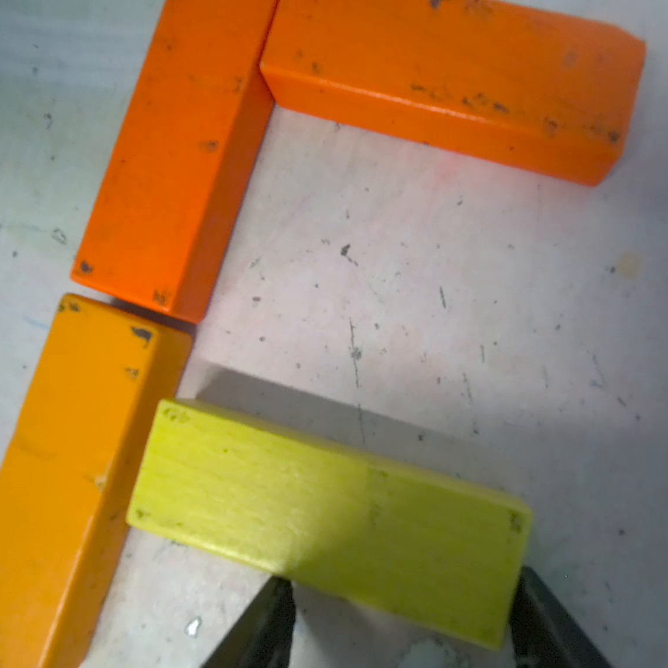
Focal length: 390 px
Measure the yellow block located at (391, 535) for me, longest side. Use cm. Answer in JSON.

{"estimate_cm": 8.4}

